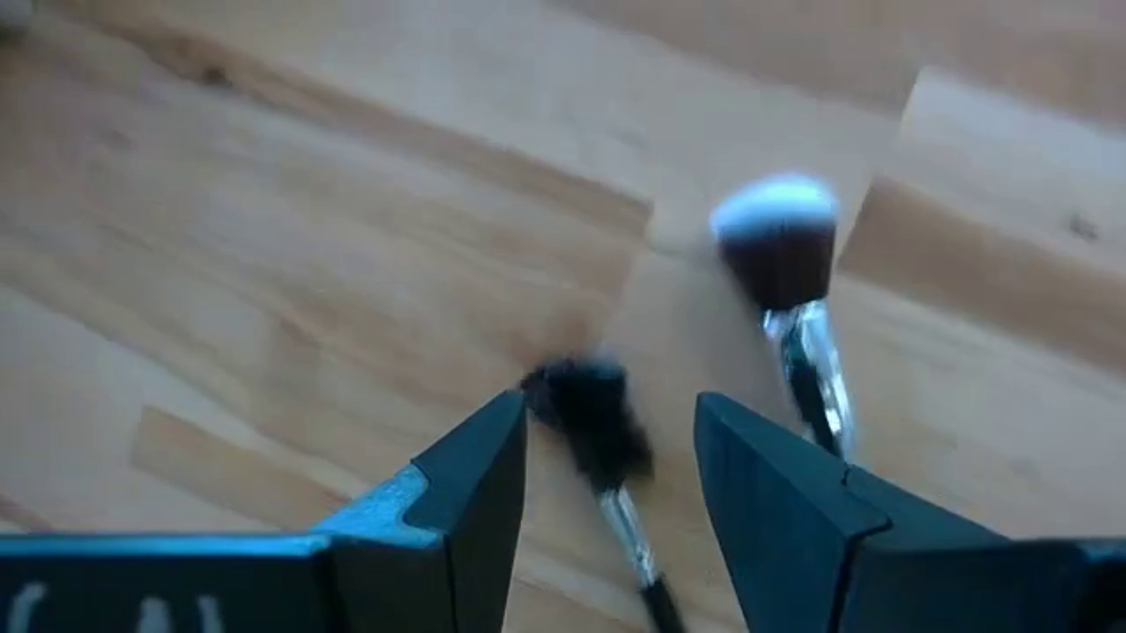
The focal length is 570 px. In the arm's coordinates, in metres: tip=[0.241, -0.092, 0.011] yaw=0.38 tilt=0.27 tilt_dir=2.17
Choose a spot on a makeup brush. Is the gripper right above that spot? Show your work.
Makeup brush: pixel (572, 387)
Where the gripper would land: (618, 406)
Offset right in the image: about -0.010 m
Offset up in the image: about 0.004 m
Image right, in the arm's axes = (cos(yaw), sin(yaw)) = (cos(0.38), sin(0.38)) = (0.929, 0.371)
Image up, in the arm's axes = (-sin(yaw), cos(yaw)) = (-0.371, 0.929)
Move = offset right * image right + offset up * image up = -0.010 * (0.929, 0.371) + 0.004 * (-0.371, 0.929) = (-0.011, 0.000) m
Goal = tip + move = (0.241, -0.092) + (-0.011, 0.000) = (0.230, -0.092) m
Distance to move = sqrt((-0.011)^2 + 0.000^2) = 0.011 m
Lined up (within 0.02 m)? 0.011 < 0.02, so yes
